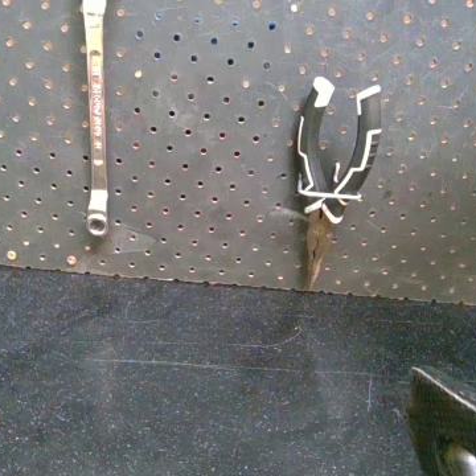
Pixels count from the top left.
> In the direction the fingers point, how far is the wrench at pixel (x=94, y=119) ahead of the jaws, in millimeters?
about 242 millimeters
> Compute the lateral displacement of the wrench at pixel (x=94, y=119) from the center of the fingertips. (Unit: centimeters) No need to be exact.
left 8 centimeters
